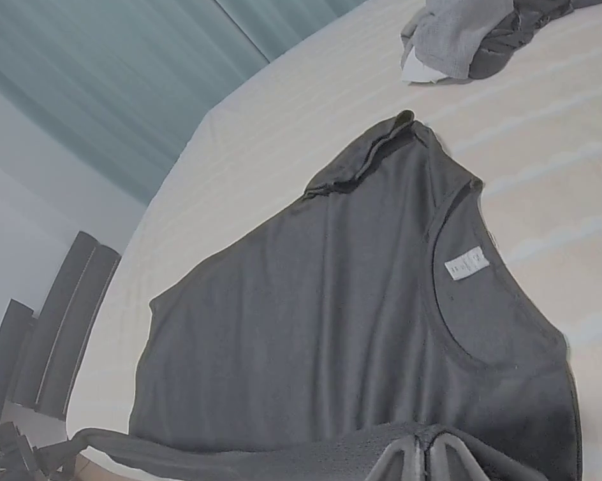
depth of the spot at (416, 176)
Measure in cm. 33.7 centimetres from the camera.
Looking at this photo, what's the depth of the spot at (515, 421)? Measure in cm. That's 15.1 centimetres.
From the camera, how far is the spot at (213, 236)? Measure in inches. The spot at (213, 236) sits about 26.0 inches away.
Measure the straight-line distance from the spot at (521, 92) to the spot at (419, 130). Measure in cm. It's about 13.0 centimetres.
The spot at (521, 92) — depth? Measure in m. 0.307 metres from the camera.
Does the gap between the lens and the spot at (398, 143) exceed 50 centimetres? no
